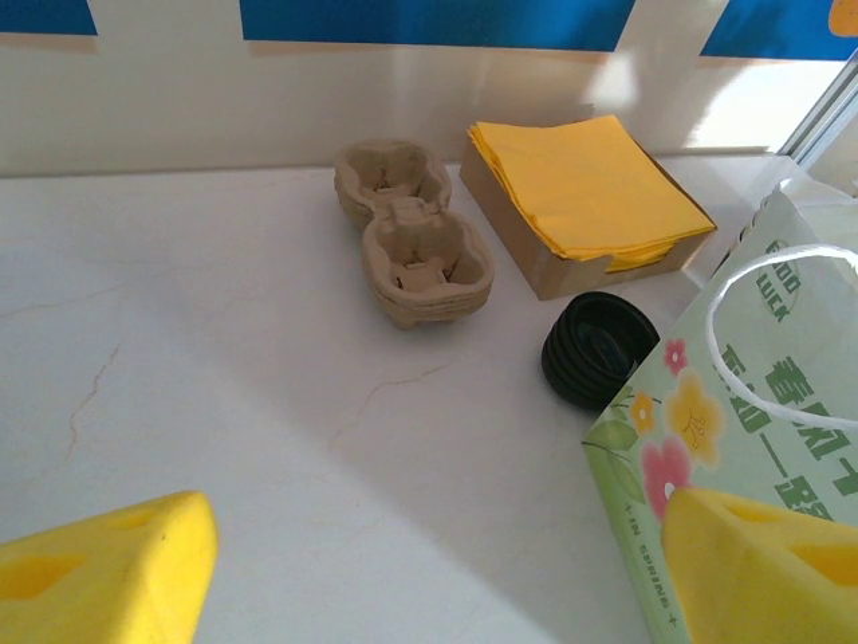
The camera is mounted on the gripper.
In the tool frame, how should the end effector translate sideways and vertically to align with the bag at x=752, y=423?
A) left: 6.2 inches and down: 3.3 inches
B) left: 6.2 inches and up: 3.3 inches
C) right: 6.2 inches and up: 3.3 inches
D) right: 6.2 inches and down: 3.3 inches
D

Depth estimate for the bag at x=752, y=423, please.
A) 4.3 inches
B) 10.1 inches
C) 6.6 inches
B

